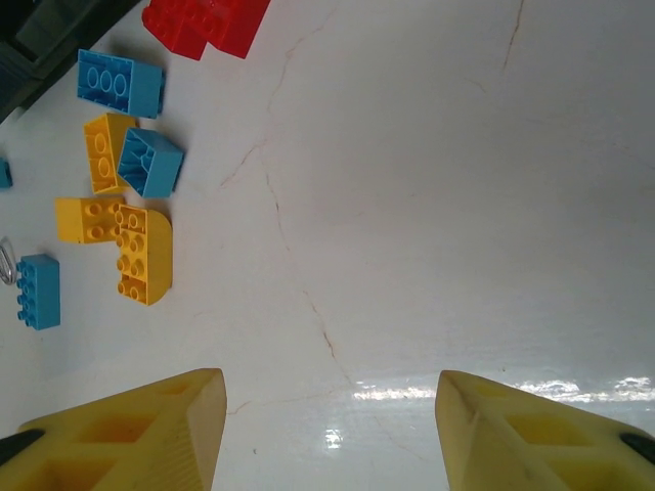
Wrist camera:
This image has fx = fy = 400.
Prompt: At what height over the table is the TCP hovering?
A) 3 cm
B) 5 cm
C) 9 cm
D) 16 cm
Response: C

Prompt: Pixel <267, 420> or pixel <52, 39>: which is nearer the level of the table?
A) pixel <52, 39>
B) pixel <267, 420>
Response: B

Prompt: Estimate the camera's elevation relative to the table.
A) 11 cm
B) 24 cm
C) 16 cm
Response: C

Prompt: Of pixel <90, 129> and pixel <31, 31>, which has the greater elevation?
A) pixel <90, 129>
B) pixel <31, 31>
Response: B

